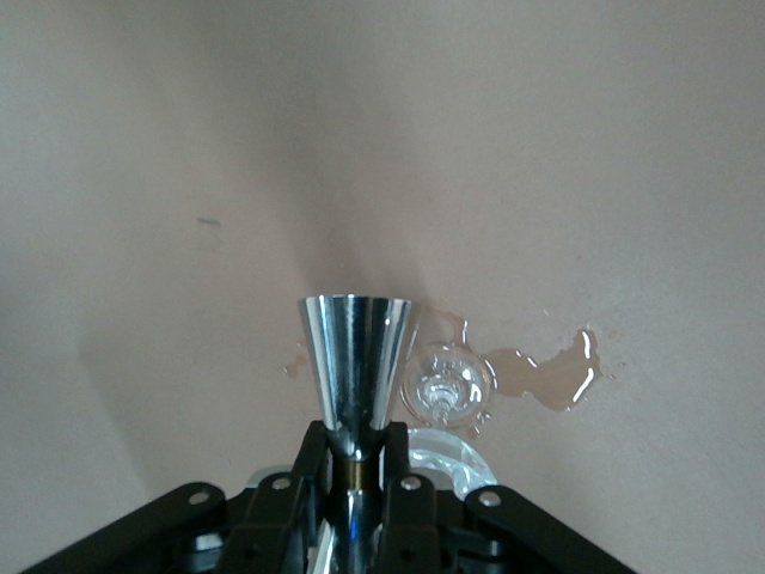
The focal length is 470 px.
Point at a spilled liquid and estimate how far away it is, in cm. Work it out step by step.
Location: (552, 378)
Endpoints: (500, 387), (599, 363)
Apparent span = √((599 − 500)² + (387 − 363)²) = 102 px
Physical span ≈ 7.1 cm
Depth = focal length × physical span ÷ apparent span = 470 × 7.1 ÷ 102 = 32.7 cm
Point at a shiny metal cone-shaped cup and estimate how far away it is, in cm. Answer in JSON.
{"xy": [357, 359], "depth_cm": 13.5}
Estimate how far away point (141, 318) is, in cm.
38.8
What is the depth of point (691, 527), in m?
0.340
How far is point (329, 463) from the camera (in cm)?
14.7
